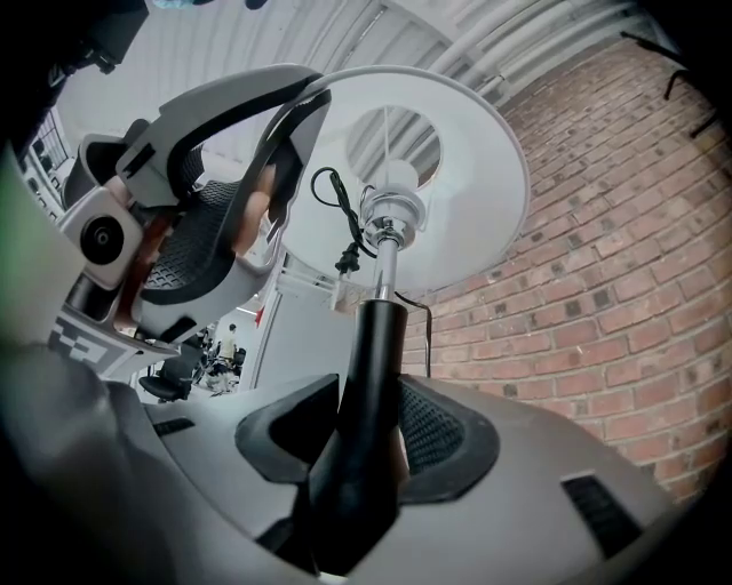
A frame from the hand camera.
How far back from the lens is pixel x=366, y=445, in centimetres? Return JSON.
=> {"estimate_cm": 8.1}
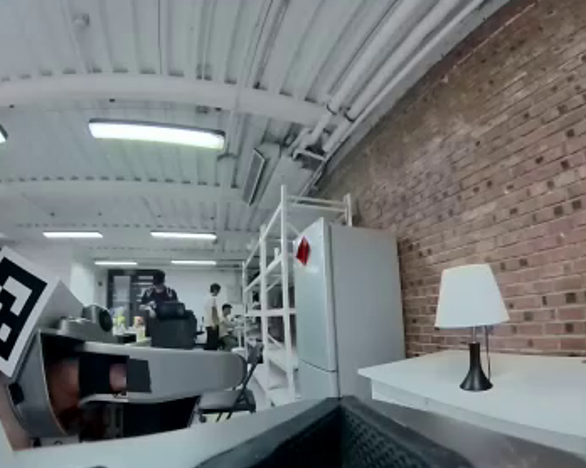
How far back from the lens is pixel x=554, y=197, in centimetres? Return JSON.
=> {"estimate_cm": 70.2}
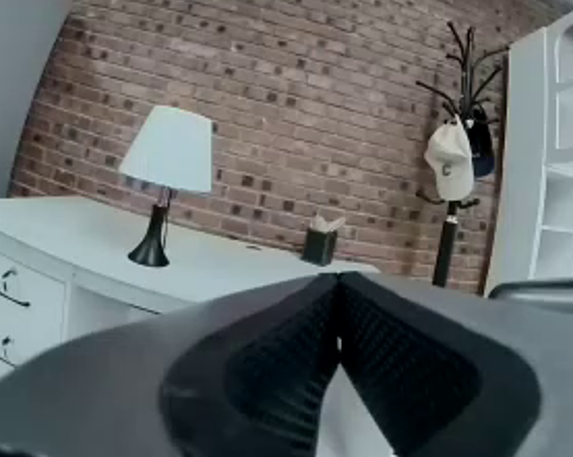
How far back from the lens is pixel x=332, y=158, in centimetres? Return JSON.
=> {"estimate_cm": 124.2}
